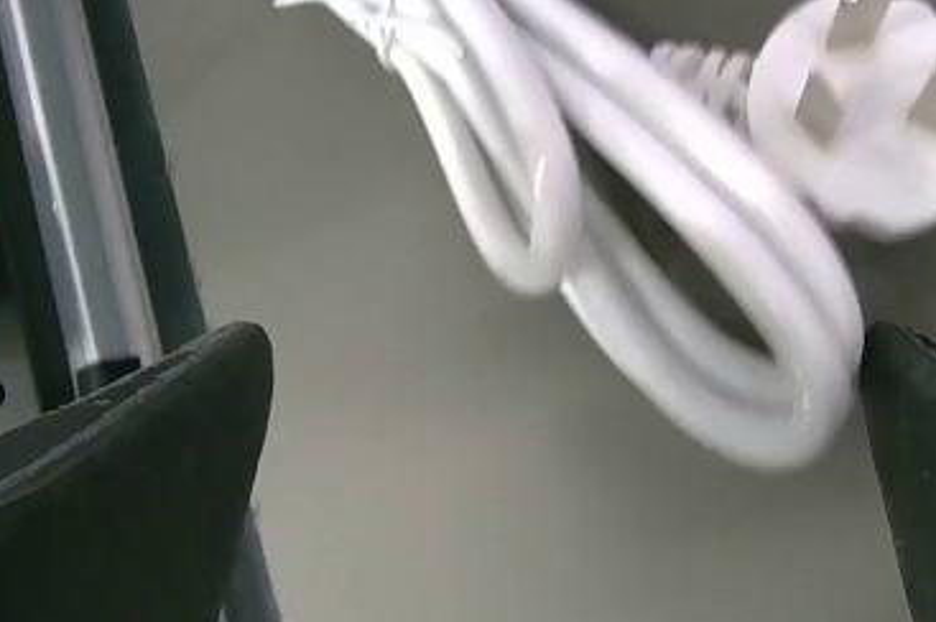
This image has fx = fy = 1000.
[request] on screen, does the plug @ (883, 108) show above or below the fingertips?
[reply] above
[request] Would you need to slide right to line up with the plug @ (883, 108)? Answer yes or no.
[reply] yes
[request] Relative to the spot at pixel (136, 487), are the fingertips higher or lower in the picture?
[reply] higher
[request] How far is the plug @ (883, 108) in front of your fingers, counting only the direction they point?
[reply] 1.8 centimeters
